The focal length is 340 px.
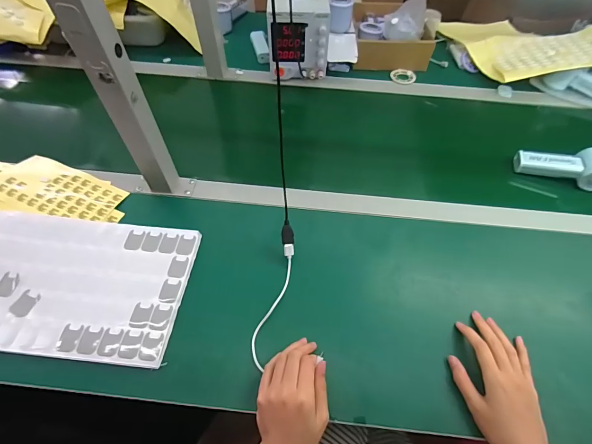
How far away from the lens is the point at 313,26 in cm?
66.6

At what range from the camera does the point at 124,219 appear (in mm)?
553

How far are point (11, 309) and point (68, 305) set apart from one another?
2.78 inches

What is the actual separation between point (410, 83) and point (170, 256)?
651 mm

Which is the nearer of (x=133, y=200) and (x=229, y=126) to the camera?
(x=133, y=200)

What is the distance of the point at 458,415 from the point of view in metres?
0.40

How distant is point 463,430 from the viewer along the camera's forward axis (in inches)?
15.44

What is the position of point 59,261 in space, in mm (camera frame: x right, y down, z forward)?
(-346, 58, 504)

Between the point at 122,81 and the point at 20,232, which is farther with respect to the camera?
the point at 20,232

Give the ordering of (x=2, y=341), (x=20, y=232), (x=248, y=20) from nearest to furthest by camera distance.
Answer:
1. (x=2, y=341)
2. (x=20, y=232)
3. (x=248, y=20)

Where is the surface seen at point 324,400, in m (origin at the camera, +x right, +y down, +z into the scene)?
(0.033, 0.201, 0.387)

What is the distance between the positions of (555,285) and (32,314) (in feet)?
2.39

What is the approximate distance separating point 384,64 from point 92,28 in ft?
2.13

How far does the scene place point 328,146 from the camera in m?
0.64

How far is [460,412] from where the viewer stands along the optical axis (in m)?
0.40

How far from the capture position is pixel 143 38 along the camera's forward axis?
82.4 cm

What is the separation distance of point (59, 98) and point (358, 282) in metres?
1.10

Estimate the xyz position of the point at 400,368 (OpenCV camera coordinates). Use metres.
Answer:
(0.133, 0.186, 0.431)

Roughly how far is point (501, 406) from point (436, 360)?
0.08 metres

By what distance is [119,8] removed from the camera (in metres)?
0.75

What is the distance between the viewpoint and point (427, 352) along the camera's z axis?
1.443ft

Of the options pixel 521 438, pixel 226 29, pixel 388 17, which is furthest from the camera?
pixel 226 29

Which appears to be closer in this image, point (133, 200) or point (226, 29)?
point (133, 200)
